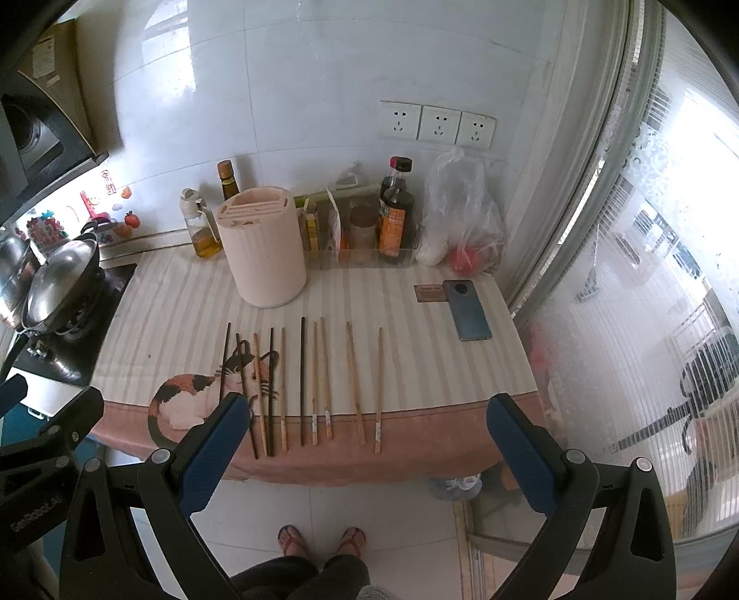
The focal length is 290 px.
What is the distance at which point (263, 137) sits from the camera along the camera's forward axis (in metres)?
0.49

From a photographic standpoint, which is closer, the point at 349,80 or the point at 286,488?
the point at 349,80

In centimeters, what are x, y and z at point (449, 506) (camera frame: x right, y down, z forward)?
(35.1, 82.4, 101.1)

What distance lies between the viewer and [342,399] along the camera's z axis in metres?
0.47

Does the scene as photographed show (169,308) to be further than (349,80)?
Yes

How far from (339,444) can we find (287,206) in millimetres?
406

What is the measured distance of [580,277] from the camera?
0.50m

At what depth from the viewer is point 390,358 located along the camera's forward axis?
51.8 cm

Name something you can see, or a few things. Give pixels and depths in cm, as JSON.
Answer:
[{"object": "cream holder", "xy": [263, 249], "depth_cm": 44.8}, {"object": "chopsticks", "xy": [302, 383], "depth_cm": 47.7}, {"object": "cat cloth", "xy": [185, 402], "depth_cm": 43.2}]

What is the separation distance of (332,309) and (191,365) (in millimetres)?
313

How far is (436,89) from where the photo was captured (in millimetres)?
425

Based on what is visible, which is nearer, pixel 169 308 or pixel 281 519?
pixel 169 308

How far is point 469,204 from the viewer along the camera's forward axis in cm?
51.8

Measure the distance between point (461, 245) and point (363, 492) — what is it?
1021 mm

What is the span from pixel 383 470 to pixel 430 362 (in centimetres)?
21.6

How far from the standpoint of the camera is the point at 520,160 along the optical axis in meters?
0.51

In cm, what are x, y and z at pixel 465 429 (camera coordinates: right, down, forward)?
(16.6, 19.1, 44.4)

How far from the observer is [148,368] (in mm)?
460
